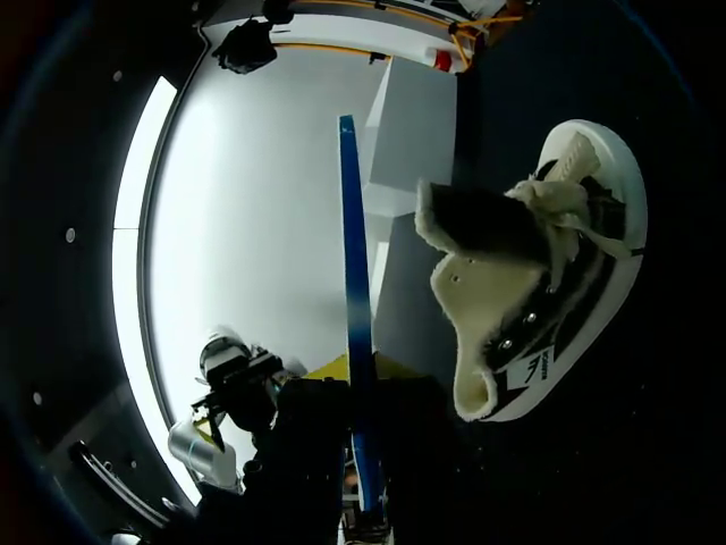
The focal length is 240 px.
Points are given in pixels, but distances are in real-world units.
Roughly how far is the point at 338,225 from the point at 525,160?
1347 millimetres

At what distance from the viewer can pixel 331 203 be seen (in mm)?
1466

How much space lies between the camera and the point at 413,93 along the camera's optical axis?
34.3cm

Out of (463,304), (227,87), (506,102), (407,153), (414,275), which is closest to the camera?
(463,304)

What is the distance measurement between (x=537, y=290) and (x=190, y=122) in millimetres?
2268

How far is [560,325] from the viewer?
0.335ft

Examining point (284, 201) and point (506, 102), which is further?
point (284, 201)

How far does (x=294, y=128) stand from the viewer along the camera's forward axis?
1378 mm

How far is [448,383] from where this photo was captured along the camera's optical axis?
292 millimetres

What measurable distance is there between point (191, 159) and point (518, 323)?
204.8 centimetres

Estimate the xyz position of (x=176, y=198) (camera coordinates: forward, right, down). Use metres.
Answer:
(1.347, -1.433, -0.548)

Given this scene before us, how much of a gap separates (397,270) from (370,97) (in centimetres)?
146.5

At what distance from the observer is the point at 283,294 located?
4.890ft

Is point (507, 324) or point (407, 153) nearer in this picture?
point (507, 324)

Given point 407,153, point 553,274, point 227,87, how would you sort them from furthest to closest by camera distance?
point 227,87 > point 407,153 > point 553,274

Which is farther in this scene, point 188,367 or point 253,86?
point 188,367

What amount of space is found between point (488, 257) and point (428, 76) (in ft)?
1.487

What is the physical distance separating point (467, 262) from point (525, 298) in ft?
0.227

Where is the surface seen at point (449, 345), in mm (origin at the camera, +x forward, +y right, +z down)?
(312, 120, 106)

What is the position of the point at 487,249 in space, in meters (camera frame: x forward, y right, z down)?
(0.086, 0.049, -0.008)

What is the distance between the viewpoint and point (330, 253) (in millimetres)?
1503

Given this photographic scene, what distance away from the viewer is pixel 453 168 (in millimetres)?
370

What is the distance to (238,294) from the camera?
145.7 centimetres
